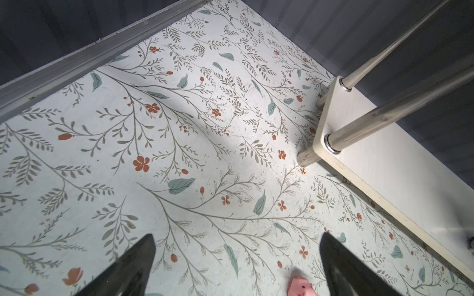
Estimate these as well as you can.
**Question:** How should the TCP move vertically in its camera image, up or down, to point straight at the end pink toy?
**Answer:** down

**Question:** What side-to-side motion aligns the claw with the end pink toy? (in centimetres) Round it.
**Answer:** 7 to the right

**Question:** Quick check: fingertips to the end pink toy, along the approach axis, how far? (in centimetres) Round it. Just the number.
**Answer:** 4

